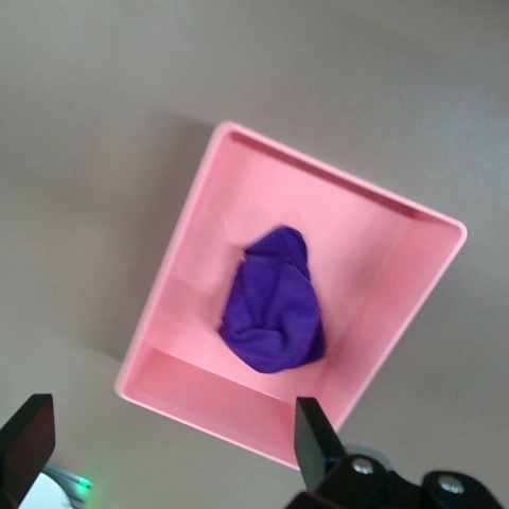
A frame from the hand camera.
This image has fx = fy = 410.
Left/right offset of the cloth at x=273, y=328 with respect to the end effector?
0.090 m to the right, approximately.

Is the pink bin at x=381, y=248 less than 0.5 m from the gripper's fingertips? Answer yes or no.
yes

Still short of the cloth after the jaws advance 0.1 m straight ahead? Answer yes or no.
yes

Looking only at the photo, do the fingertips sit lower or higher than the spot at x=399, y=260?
The fingertips are lower in the photo.

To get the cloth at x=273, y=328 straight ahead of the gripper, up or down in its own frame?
Shift down.

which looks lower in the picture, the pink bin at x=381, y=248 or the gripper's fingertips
The gripper's fingertips are lower in the picture.

